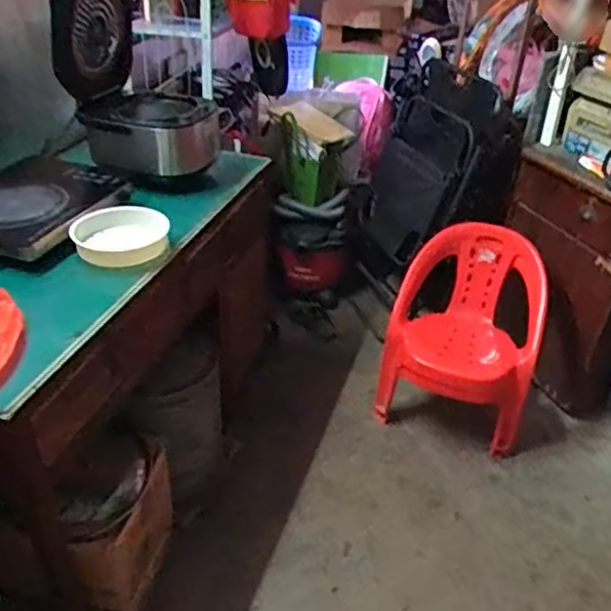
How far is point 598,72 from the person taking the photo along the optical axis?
85.29 inches

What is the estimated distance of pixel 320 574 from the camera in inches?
71.50

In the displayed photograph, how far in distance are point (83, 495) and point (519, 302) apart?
1.48 m

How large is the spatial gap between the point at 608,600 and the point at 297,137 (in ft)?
6.28

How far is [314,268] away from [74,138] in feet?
4.34

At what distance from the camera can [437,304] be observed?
2.63 metres

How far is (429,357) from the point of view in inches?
86.41

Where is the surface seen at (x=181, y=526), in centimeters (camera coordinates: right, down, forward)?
(-36.2, 64.8, 190.7)

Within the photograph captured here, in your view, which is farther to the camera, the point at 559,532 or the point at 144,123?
the point at 559,532

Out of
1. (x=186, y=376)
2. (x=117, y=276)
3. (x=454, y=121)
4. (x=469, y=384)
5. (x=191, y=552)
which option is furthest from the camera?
(x=454, y=121)

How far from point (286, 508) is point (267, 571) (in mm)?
250

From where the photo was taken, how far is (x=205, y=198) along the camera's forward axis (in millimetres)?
1771

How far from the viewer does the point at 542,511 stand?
6.728 ft

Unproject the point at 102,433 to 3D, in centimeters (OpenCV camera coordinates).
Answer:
(-50.2, 31.5, 160.3)

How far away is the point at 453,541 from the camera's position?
1936 mm

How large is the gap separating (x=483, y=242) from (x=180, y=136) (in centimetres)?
108.1

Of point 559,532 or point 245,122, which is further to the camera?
point 245,122

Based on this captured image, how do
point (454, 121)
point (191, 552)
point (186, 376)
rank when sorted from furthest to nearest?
1. point (454, 121)
2. point (191, 552)
3. point (186, 376)

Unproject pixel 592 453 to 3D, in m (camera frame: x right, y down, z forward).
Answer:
(0.989, 0.511, 2.243)

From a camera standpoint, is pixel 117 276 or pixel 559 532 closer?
pixel 117 276

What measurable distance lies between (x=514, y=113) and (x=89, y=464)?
6.171 feet

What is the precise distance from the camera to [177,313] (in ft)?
5.39

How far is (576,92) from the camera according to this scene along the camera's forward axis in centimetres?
224.1
